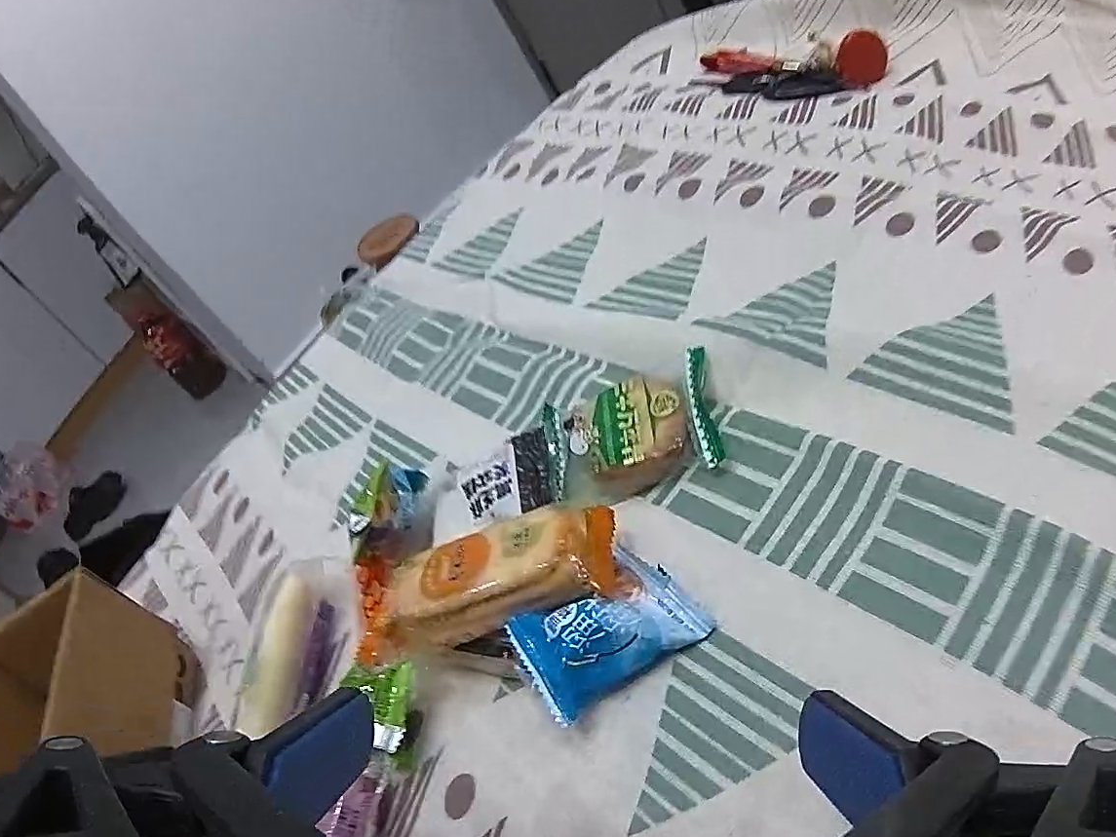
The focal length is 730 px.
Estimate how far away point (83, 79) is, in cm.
86.2
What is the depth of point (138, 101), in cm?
95.7
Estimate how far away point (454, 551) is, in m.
0.271
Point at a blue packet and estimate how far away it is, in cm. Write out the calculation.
Position in the image: (584, 650)
Edges: (529, 678), (674, 583)
Span in the image = √((674 − 529)² + (678 − 583)²) = 173 px
Actual span ≈ 5.8 cm
Depth = focal length × actual span ÷ span in the image = 730 × 5.8 ÷ 173 = 24.5 cm
